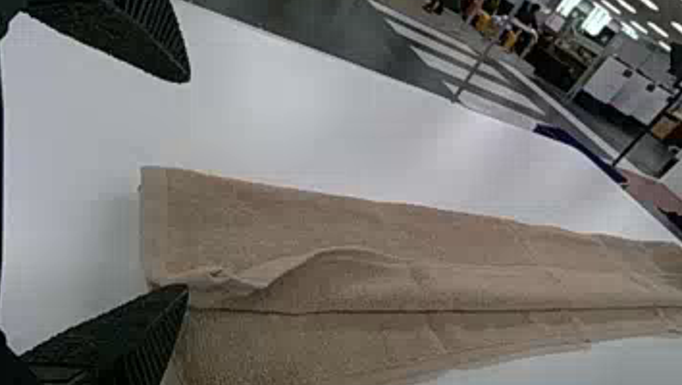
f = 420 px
**Question:** Which of point (18, 193) and the towel at (359, 280) is at the front, depth-wise?
**Answer:** Point (18, 193) is closest.

**Question:** I'm checking: point (33, 154) further than 0.5 m from the camera?
**Answer:** No

**Question:** Under 0.61 m from the camera, point (220, 230)?
**Answer:** Yes

**Question:** Ranking point (465, 49) and point (442, 308) by distance from the camera, which comes out farther?
**Answer:** Point (465, 49) is further away.

